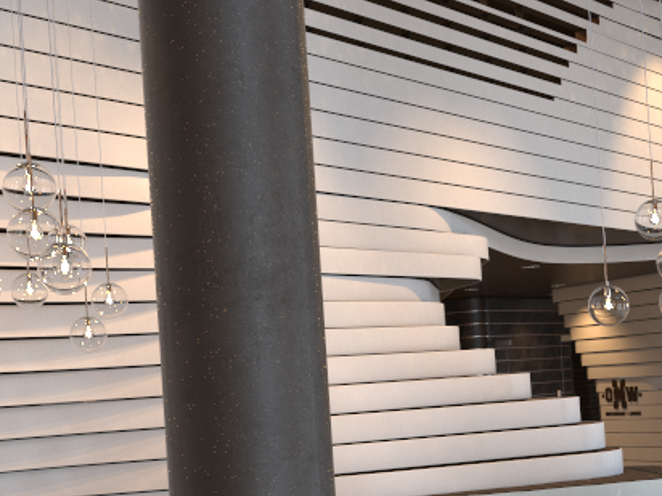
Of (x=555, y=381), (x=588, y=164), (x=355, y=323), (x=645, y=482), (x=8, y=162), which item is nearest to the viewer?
(x=8, y=162)

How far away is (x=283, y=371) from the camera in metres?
3.09

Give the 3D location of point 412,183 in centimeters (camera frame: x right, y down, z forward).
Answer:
(59, -46, 1022)

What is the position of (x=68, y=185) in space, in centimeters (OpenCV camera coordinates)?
(-137, -32, 760)

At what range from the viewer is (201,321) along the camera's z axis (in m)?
3.09

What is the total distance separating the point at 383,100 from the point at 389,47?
1.37 ft

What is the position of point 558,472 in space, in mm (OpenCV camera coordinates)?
(1441, 1425, 8832)

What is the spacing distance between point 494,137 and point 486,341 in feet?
29.1

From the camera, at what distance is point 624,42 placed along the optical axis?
1354cm

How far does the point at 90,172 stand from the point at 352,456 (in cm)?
230

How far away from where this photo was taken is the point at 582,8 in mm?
12928

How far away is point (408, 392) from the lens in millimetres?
8878

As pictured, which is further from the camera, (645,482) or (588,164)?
(588,164)

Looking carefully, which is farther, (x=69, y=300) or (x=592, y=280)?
(x=592, y=280)

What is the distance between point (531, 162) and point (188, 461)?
892cm

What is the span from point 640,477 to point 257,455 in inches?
241

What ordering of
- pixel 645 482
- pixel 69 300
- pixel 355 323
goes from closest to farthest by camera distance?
1. pixel 69 300
2. pixel 645 482
3. pixel 355 323

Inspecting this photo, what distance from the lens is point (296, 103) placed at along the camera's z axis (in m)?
3.21

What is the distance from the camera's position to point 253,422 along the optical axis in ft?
10.0

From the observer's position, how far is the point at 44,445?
800 centimetres

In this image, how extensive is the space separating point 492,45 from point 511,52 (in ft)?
1.05

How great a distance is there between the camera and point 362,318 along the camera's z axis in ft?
30.5

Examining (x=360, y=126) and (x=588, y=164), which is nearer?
(x=360, y=126)
